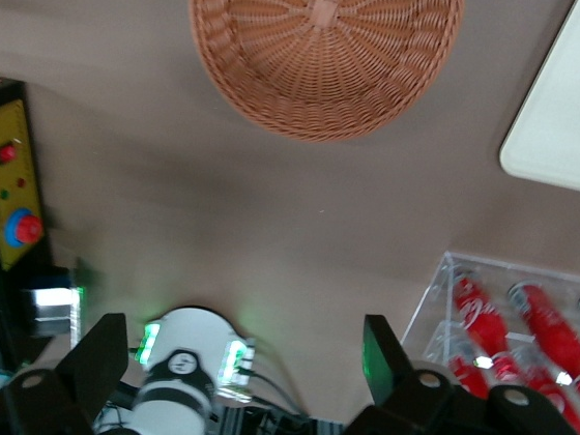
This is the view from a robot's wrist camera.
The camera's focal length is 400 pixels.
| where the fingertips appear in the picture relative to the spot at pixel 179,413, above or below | above |
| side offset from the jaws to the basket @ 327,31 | right by 7.4cm |
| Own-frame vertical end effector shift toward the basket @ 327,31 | up |
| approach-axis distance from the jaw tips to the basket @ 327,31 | 35.3cm |
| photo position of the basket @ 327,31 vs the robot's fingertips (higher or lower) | higher |
